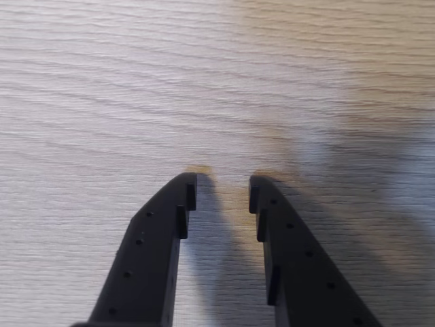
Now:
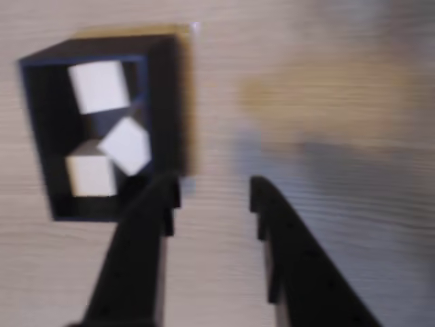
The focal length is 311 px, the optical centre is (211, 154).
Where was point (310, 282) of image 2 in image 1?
on the gripper
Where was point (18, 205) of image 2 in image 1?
out of view
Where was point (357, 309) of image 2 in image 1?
on the gripper
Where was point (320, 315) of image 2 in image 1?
on the gripper
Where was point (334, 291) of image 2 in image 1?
on the gripper
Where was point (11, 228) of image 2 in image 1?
out of view
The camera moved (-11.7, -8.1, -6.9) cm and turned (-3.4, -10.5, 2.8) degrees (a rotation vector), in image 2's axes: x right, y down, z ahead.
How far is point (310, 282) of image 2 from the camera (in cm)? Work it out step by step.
Match in image 1: it moves with the camera, so can't triangulate
Depth ~ 7.2 cm
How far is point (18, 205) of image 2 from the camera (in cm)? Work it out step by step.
Match in image 1: out of view, so can't triangulate
Depth ~ 21.1 cm
